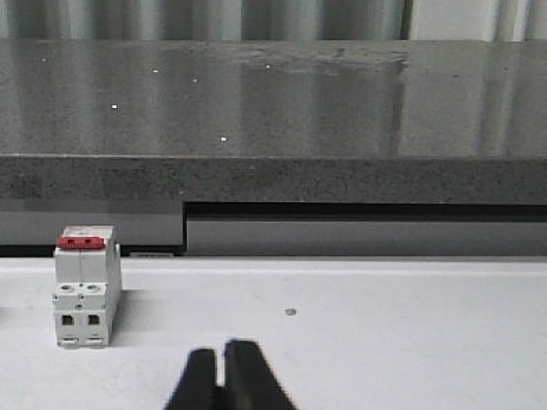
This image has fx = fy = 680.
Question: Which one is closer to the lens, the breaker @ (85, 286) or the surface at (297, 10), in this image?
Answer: breaker @ (85, 286)

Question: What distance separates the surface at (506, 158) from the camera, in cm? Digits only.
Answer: 55.8

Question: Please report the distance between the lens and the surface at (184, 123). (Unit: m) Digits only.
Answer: 0.636

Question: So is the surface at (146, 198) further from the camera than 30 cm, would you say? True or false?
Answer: true

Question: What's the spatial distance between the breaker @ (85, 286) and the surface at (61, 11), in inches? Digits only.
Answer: 29.3

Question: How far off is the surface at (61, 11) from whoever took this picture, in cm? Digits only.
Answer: 106.9

